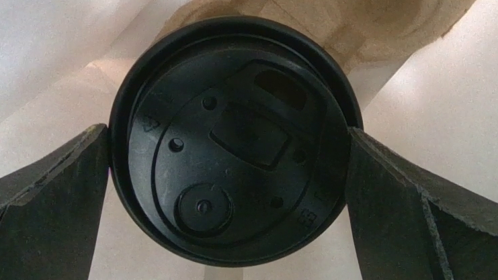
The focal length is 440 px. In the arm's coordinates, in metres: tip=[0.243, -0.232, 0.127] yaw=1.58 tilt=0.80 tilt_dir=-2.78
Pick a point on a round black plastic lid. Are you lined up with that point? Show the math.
Round black plastic lid: pixel (232, 140)
Going straight down, the gripper lands at: (227, 132)
Error right in the picture ≈ 0.006 m
Error up in the picture ≈ 0.001 m
Picture right, in the arm's axes = (cos(yaw), sin(yaw)) = (cos(1.58), sin(1.58)) = (-0.009, 1.000)
Picture up, in the arm's axes = (-sin(yaw), cos(yaw)) = (-1.000, -0.009)
Move = error right × picture right + error up × picture up = 0.006 × (-0.009, 1.000) + 0.001 × (-1.000, -0.009) = (-0.001, 0.006) m
Goal = tip + move = (0.243, -0.232) + (-0.001, 0.006) = (0.242, -0.226) m
Length of the move = √((-0.001)² + 0.006²) = 0.006 m
Lined up (within 0.02 m)? 0.006 < 0.02, so yes
